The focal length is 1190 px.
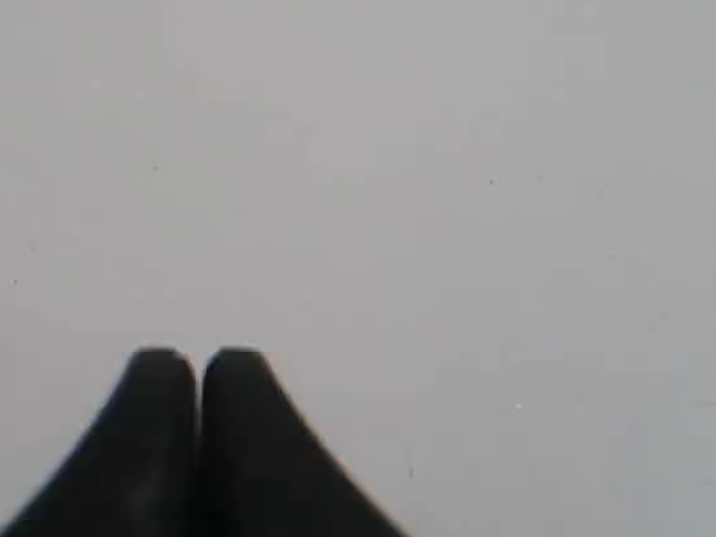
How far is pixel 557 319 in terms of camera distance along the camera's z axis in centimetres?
42.1

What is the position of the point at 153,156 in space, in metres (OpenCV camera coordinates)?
(-0.082, -0.044, 0.472)

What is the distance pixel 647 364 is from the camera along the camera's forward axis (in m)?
0.41

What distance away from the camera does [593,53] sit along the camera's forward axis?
1.902 feet

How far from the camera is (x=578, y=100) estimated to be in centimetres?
54.1

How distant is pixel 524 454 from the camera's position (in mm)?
370

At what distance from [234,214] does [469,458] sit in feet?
0.45

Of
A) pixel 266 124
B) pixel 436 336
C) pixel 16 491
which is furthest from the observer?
pixel 266 124

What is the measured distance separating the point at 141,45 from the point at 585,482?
0.962 ft

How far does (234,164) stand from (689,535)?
21.4 cm

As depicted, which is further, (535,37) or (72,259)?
(535,37)

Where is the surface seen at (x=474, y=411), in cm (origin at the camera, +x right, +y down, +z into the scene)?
(3.5, 4.3, 38.2)

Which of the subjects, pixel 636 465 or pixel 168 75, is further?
pixel 168 75

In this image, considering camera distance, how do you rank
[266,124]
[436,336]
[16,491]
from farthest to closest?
[266,124]
[436,336]
[16,491]

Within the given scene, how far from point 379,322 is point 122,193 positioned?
0.376 feet

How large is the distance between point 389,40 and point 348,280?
0.608 ft

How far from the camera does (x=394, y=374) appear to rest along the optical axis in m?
0.39

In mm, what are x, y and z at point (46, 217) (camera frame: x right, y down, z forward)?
(-115, -18, 434)

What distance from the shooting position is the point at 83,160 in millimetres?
464

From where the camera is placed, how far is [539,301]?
42.7 centimetres

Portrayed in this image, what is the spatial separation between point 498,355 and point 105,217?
0.491 feet

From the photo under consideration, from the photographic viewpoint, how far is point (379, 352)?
1.303ft
